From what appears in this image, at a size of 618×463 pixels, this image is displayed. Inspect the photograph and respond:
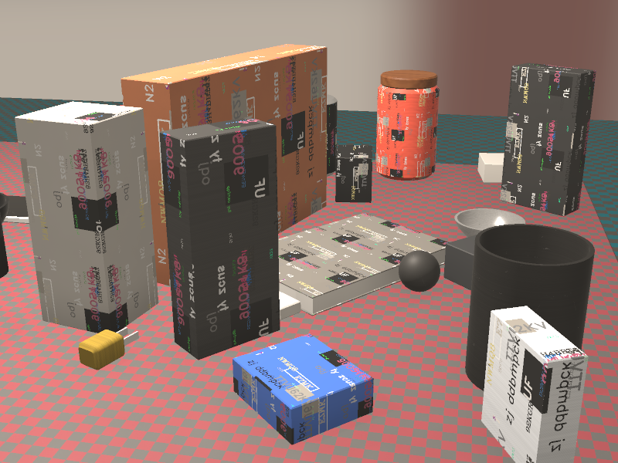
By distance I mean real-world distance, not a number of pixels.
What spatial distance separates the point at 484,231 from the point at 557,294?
8.0 centimetres

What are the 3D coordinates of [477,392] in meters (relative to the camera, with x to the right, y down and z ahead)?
(0.125, 0.120, 0.576)

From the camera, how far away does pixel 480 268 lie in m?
0.56

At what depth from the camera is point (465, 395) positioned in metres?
0.57

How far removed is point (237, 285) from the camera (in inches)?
24.62

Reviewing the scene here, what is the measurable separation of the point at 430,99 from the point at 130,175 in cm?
52.9

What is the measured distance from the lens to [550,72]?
2.985ft

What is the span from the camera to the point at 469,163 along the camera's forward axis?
3.99 metres

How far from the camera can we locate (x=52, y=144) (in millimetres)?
616

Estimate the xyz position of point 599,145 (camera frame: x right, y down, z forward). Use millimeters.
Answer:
(1634, -485, 4346)

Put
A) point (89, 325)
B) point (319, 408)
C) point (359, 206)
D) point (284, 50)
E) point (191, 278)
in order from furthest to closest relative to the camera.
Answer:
point (359, 206), point (284, 50), point (89, 325), point (191, 278), point (319, 408)

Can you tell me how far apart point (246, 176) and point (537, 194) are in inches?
19.41

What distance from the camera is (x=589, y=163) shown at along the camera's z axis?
399.6 cm

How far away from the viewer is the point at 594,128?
15.562ft

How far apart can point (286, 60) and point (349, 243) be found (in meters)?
0.21

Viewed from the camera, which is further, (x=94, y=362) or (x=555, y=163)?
(x=555, y=163)

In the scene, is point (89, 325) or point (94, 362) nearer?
point (94, 362)
